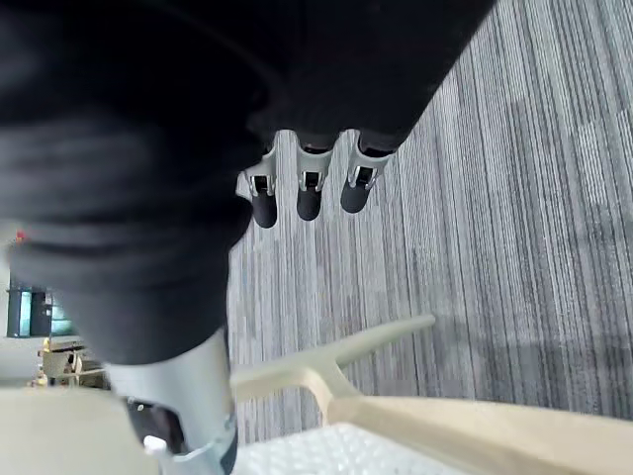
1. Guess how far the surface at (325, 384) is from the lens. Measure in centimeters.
35.8 cm.
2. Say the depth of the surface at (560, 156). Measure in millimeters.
490 mm.
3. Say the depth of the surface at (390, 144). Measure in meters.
0.103 m.
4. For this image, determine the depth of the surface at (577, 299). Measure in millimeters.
465 mm.
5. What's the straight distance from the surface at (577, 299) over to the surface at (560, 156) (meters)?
0.233 m.
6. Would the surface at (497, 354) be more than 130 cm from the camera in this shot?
Nope.
